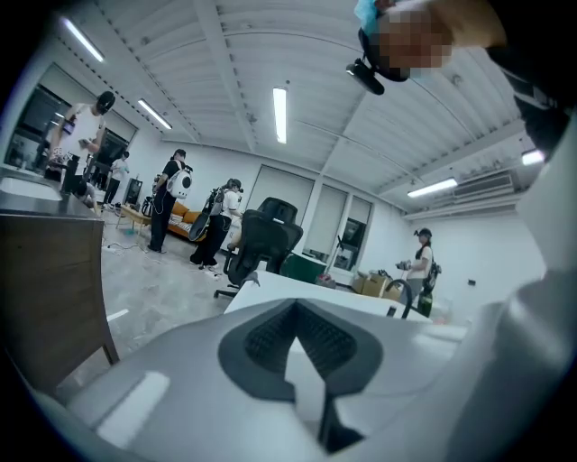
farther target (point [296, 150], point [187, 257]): point [296, 150]
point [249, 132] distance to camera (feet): 8
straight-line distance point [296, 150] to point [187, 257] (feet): 11
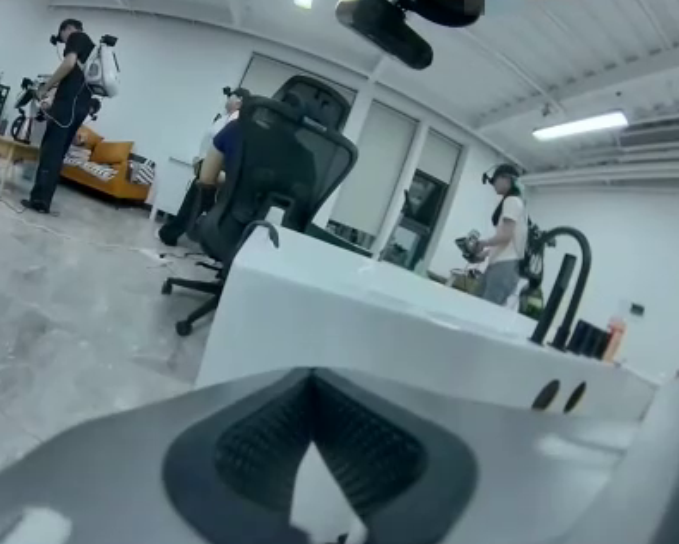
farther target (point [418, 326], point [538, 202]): point [538, 202]
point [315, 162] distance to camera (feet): 3
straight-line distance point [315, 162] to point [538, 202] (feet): 15
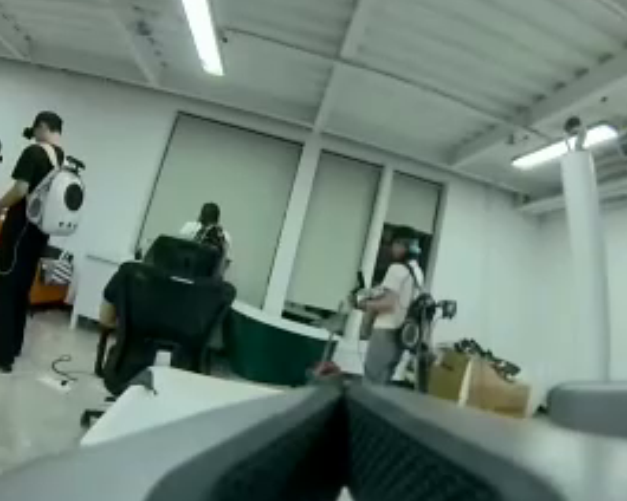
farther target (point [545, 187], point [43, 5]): point [545, 187]
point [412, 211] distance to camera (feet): 14
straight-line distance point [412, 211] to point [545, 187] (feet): 6
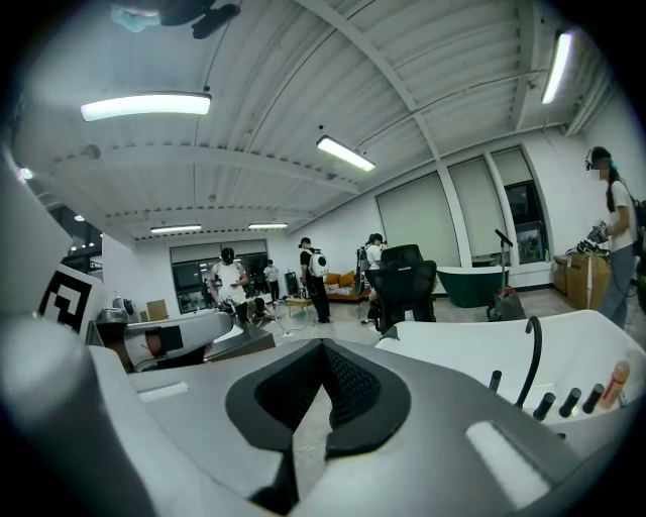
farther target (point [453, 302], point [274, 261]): point [274, 261]
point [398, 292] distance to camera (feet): 4
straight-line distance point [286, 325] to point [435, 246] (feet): 11
